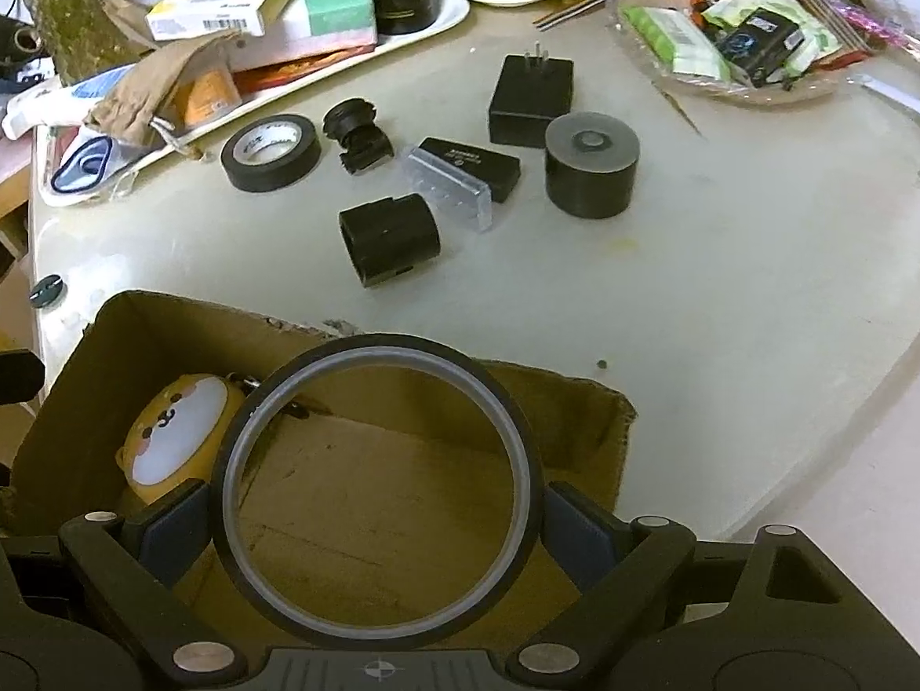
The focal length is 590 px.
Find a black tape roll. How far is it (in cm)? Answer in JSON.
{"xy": [274, 151], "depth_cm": 43.0}
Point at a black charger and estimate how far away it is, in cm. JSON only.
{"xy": [536, 84], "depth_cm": 38.1}
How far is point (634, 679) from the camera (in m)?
0.050
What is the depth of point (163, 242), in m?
0.397
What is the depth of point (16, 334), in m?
0.761
